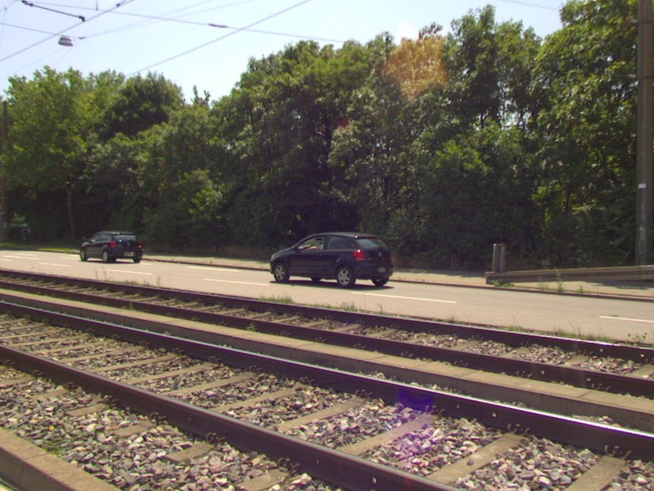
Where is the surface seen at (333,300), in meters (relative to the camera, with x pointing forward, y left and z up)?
(15.12, -0.17, -1.25)

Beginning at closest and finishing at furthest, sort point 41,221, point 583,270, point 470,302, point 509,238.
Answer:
point 470,302 < point 583,270 < point 509,238 < point 41,221

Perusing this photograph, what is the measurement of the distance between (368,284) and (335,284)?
1.37 meters

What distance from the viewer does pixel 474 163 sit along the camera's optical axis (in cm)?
2179

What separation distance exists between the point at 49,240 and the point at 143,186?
20.4m

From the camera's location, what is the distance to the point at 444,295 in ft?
54.6

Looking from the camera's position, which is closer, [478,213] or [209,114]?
[478,213]

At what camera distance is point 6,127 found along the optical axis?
175 feet

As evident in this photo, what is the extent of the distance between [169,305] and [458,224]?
12.6 metres

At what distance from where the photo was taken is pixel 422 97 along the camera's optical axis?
30.7m

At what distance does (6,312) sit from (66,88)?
48293 millimetres

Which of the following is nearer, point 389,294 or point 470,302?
point 470,302

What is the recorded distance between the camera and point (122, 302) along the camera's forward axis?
13522 millimetres

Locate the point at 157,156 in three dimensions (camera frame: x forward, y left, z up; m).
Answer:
(39.53, 10.56, 5.41)

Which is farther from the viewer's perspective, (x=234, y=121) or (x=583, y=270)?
(x=234, y=121)

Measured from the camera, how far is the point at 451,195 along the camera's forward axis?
22.5 meters

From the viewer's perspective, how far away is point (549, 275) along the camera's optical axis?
66.7 feet

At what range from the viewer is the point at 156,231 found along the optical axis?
3870 cm

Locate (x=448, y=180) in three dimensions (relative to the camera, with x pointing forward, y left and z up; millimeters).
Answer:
(22585, -4349, 2294)

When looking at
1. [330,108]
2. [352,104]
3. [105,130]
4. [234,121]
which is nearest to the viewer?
[330,108]

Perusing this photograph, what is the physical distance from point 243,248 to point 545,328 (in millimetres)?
25229

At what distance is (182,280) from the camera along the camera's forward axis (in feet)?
72.2

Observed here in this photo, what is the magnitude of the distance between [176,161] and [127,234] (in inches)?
337
